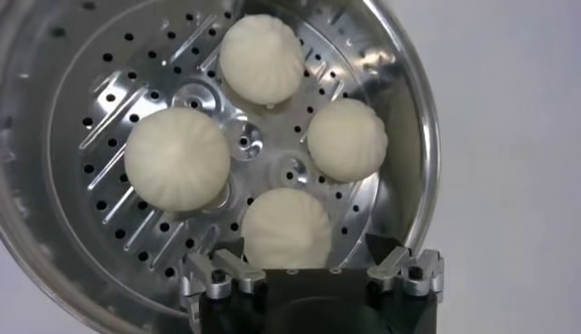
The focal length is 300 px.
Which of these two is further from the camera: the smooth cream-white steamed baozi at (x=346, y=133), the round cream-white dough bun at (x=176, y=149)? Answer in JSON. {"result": "smooth cream-white steamed baozi"}
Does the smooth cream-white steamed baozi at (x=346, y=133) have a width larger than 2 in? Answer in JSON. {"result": true}
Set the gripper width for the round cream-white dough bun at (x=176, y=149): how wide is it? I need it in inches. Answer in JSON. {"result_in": 2.6}
